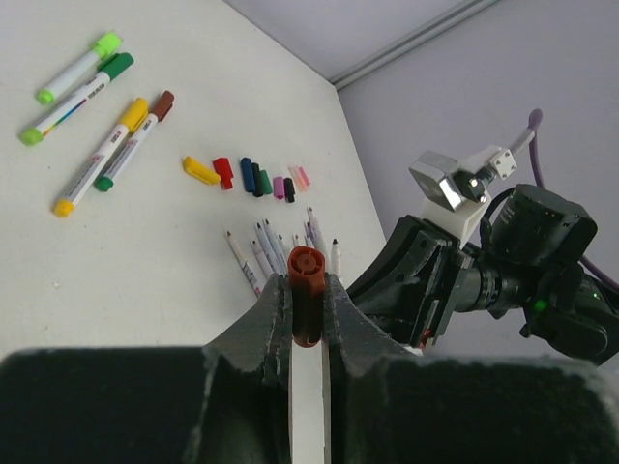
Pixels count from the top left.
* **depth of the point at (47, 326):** 22.5 cm.
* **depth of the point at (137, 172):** 32.0 cm.
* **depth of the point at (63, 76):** 28.0 cm.
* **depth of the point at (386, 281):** 31.0 cm.
